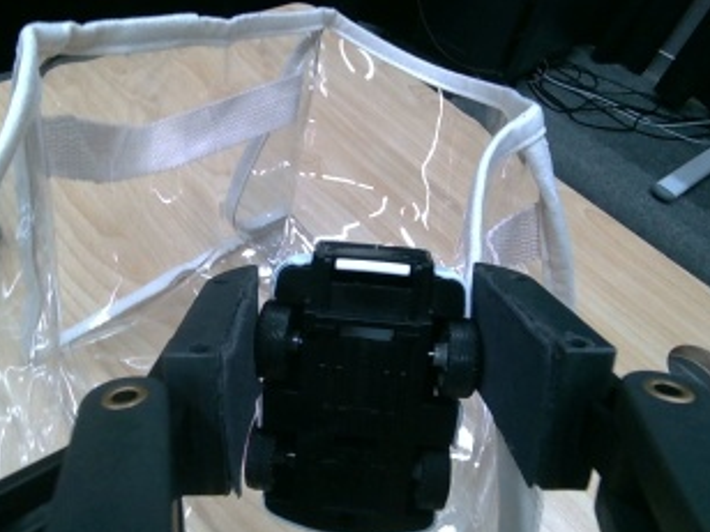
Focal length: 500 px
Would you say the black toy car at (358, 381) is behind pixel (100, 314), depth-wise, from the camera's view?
No
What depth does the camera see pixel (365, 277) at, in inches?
It's 3.7 inches away.
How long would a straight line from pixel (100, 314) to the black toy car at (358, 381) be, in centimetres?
approx 26.7 centimetres
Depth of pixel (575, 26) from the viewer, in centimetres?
164.6 centimetres.
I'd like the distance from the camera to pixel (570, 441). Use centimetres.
The depth is 7.3 centimetres.
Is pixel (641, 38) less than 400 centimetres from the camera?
Yes
